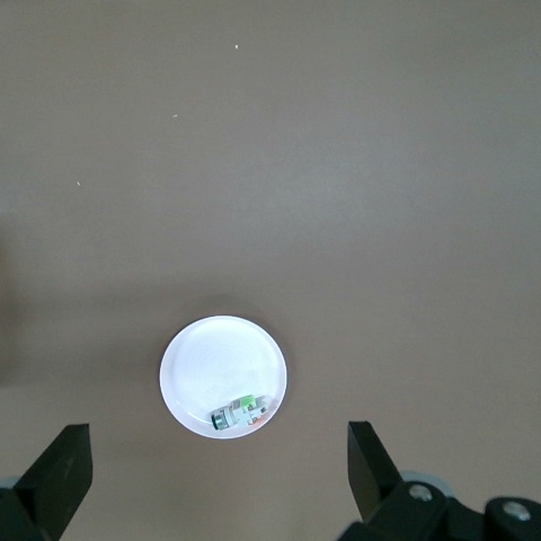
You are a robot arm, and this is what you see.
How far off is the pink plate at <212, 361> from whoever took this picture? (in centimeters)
Approximately 64.3 cm.
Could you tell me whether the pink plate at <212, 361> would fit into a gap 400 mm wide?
Yes.
